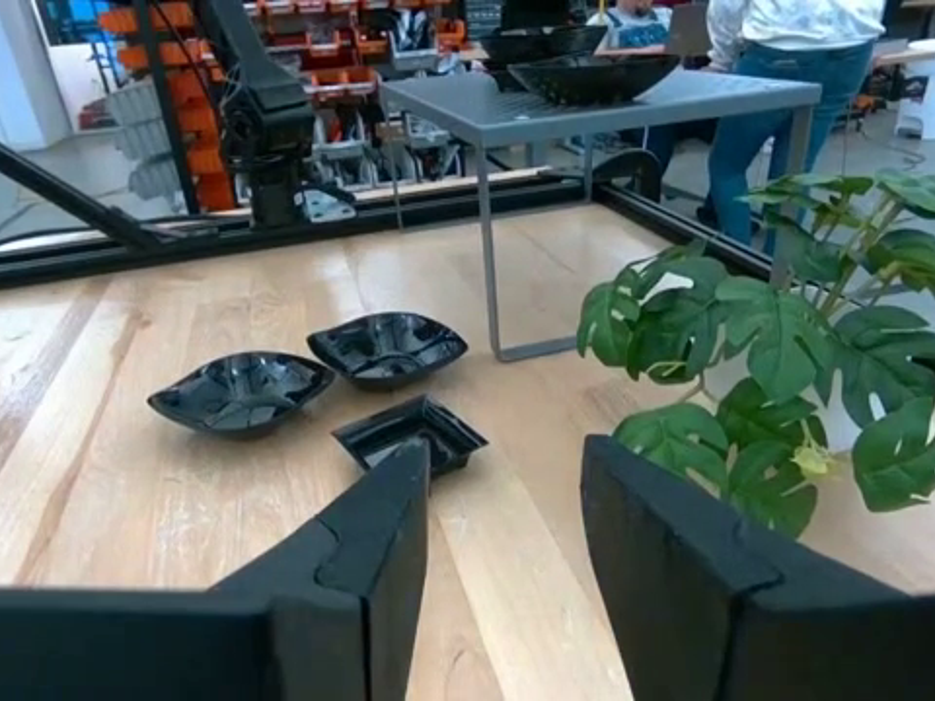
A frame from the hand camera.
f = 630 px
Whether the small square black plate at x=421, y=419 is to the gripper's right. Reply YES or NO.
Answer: NO
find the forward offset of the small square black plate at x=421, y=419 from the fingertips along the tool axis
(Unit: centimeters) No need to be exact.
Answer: roughly 23 centimeters
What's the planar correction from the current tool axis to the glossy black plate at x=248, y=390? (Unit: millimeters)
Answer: left: 127 millimeters, down: 98 millimeters
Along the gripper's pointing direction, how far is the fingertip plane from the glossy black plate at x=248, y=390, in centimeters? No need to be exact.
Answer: roughly 25 centimeters
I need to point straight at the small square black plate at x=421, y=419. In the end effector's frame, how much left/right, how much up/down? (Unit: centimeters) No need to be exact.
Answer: left: 2 centimeters, down: 10 centimeters
